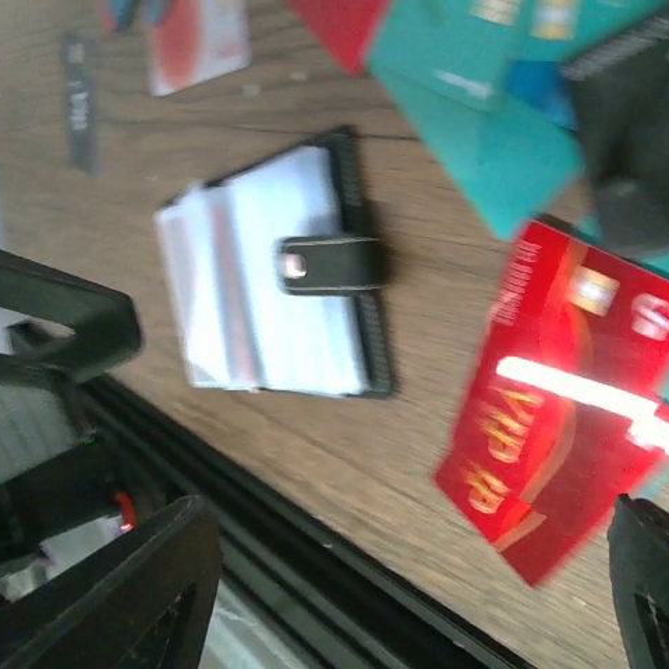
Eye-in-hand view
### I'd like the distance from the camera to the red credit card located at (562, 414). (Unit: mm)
Somewhere near 164 mm.

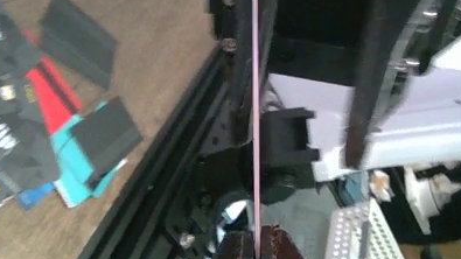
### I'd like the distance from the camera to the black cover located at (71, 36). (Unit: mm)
Somewhere near 444 mm.

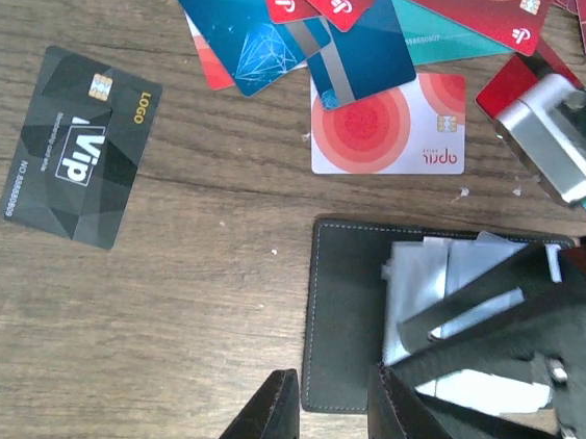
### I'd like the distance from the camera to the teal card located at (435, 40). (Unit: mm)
Somewhere near 218 mm.

